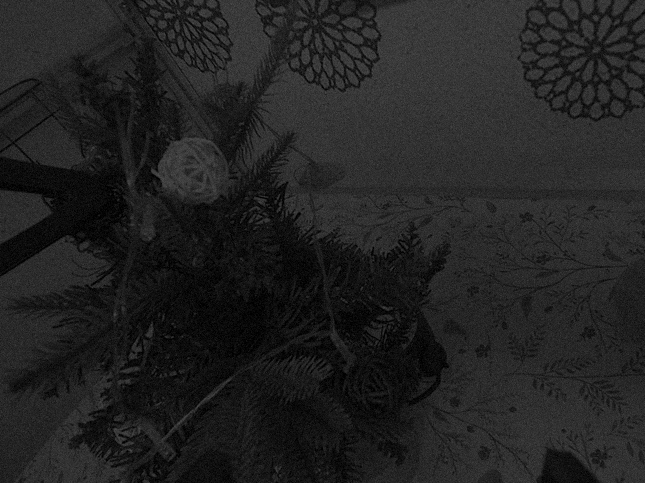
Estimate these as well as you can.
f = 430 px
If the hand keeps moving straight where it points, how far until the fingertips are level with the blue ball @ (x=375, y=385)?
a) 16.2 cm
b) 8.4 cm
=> b) 8.4 cm
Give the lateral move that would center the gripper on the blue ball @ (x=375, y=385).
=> Left by 0.7 cm
